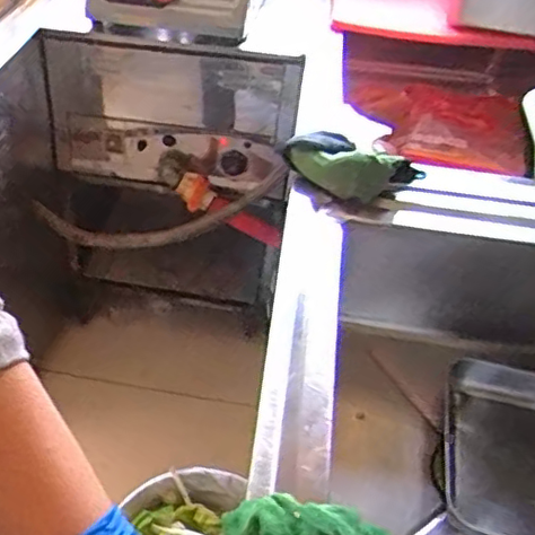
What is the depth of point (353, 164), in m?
0.906
